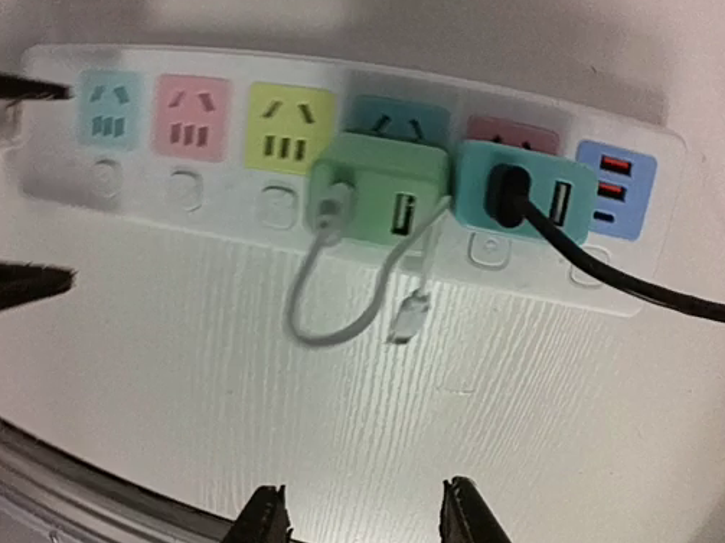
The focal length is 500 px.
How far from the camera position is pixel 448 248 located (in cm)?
18.6

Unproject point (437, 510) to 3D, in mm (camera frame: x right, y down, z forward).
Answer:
(44, 143, 271)

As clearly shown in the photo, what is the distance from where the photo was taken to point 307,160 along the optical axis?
184mm

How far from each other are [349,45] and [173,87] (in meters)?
0.076

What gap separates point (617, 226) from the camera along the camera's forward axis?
0.562 ft

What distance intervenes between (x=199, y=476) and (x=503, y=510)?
191mm

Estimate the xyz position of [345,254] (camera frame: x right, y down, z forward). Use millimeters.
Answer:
(-7, -7, 194)

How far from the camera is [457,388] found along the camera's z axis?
24.1 centimetres

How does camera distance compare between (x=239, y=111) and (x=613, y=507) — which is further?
(x=613, y=507)

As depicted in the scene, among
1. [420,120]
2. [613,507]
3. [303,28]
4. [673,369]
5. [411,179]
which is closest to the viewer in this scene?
[411,179]

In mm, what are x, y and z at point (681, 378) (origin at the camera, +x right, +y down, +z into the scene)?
(168, 58, 222)

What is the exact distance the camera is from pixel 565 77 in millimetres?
186

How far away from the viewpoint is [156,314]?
25.4cm

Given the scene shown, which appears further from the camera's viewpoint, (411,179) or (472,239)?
(472,239)

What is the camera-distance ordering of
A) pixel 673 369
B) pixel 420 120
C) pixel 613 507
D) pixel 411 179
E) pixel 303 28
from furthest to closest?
pixel 613 507, pixel 673 369, pixel 303 28, pixel 420 120, pixel 411 179

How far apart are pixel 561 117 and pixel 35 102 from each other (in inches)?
9.17

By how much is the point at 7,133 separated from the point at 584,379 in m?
0.327

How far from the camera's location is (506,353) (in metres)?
0.231

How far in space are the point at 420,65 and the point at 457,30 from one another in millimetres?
22

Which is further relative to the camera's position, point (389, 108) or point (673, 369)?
point (673, 369)

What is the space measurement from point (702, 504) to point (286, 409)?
0.275 meters

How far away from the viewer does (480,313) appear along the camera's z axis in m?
0.226

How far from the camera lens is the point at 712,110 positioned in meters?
0.178
